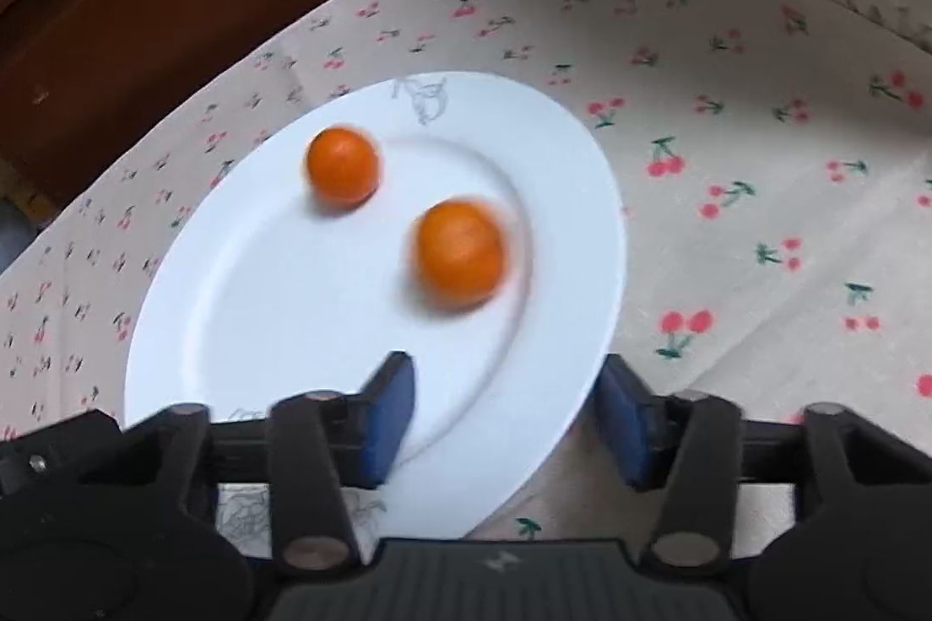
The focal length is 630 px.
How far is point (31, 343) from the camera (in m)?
0.292
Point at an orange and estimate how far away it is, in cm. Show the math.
Position in the image: (458, 236)
Opposite edges: (460, 199), (460, 308)
Size in the image = 308 − 199 = 109 px
Physical size ≈ 3.3 cm
Distance from the camera = focal length × physical size ÷ size in the image = 630 × 3.3 ÷ 109 = 19.1 cm
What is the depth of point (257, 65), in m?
0.359
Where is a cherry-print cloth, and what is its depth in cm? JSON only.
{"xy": [857, 225], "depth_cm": 16.1}
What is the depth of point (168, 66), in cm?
38.4
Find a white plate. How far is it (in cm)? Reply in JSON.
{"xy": [276, 298], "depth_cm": 23.0}
